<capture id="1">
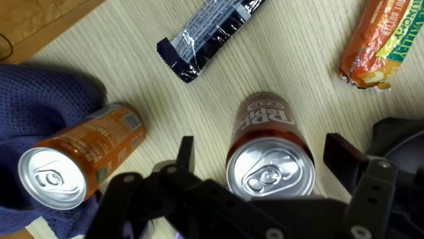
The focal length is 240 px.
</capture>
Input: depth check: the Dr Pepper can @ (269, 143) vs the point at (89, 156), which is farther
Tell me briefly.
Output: The farther one is the point at (89, 156).
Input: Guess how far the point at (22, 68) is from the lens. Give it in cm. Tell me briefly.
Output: 24cm.
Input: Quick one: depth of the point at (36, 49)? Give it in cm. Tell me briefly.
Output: The depth is 103cm.
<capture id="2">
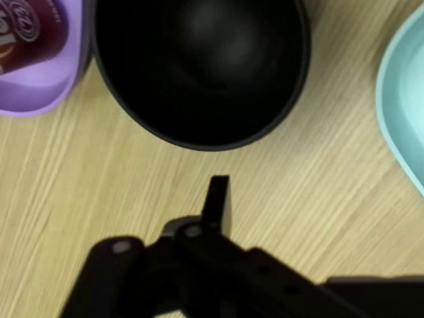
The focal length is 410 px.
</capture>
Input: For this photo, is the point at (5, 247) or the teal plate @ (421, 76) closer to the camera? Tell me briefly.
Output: The teal plate @ (421, 76), I think.
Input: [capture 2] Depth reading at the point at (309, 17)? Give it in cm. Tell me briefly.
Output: 25cm, roughly.
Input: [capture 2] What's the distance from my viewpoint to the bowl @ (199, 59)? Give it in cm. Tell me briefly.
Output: The depth is 27cm.
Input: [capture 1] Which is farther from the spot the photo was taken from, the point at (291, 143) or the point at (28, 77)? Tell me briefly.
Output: The point at (28, 77), I'd say.
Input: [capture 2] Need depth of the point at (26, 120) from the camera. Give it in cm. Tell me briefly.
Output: Roughly 35cm.
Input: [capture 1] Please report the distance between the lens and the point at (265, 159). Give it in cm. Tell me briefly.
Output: Close to 14cm.
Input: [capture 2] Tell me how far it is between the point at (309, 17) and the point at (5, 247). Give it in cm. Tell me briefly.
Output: ~36cm
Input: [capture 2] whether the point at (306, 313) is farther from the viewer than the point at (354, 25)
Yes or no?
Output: No.
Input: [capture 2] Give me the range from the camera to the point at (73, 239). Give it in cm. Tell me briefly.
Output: Somewhere near 39cm.
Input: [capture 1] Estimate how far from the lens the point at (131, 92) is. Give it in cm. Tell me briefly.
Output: Roughly 26cm.
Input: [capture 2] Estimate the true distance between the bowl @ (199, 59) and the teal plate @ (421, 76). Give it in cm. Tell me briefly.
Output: My estimate is 14cm.
